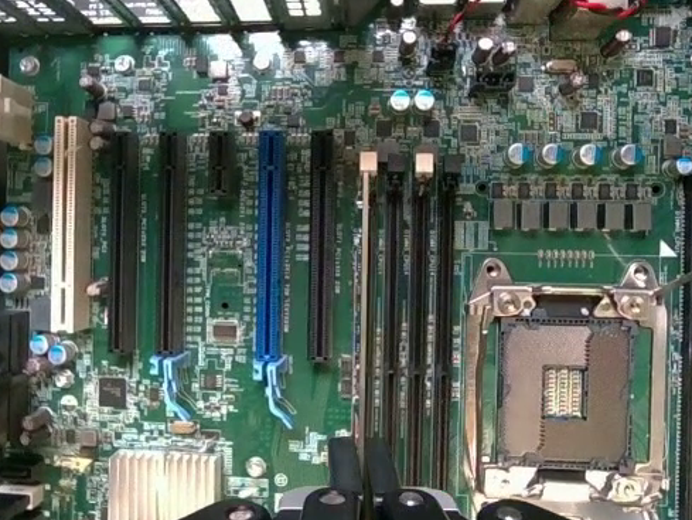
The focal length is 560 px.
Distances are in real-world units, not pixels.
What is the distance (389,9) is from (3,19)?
154 mm

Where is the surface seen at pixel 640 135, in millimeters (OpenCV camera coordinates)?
(115, -49, 221)

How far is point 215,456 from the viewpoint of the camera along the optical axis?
0.22 m

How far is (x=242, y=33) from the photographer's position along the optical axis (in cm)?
22.5

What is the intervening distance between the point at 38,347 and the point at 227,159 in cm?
10.9

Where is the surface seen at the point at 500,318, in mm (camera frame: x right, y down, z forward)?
(61, 23, 224)

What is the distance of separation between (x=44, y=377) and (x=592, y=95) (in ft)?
0.83

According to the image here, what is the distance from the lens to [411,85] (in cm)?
22.4

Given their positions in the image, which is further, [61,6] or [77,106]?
[77,106]

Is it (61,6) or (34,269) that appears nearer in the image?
(61,6)

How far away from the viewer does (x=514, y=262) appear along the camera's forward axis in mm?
224

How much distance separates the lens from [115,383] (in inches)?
9.02

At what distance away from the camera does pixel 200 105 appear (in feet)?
0.74

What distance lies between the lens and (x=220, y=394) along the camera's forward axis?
22.9cm

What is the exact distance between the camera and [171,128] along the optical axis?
22.7cm

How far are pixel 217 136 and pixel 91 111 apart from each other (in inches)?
2.26

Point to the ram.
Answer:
[365, 284]

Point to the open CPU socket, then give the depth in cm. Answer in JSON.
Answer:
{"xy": [563, 383], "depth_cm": 22.3}
